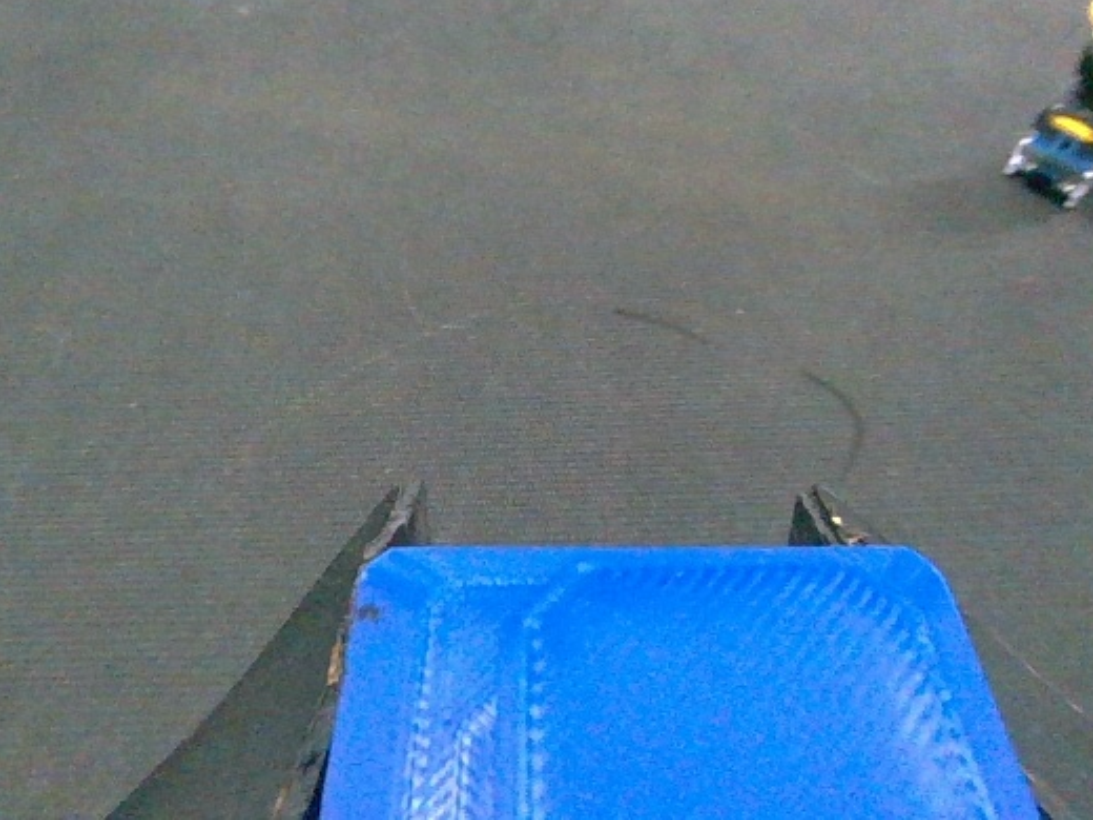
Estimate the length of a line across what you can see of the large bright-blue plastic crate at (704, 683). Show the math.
Real size ~ 4.9 cm
Edges: (345, 683), (984, 683)
Size in pixels = 984 - 345 = 639 px
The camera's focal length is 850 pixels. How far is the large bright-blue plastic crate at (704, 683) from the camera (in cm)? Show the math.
Depth = focal length * real size / size in pixels = 850 * 4.9 / 639 = 6.5 cm
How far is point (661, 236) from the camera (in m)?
0.34
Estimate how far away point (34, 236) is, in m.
0.34
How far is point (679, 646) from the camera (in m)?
0.06
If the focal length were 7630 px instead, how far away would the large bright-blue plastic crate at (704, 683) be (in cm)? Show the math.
Depth = focal length * real size / size in pixels = 7630 * 4.9 / 639 = 58.5 cm
